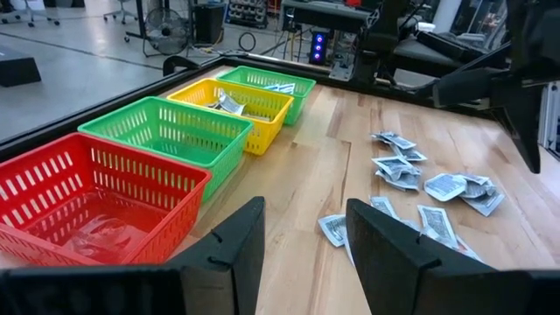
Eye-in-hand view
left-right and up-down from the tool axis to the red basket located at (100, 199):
left 0.19 metres, then down 0.08 metres
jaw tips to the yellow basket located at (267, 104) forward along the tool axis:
0.37 metres
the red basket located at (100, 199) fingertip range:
0.26 metres
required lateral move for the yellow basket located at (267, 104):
left
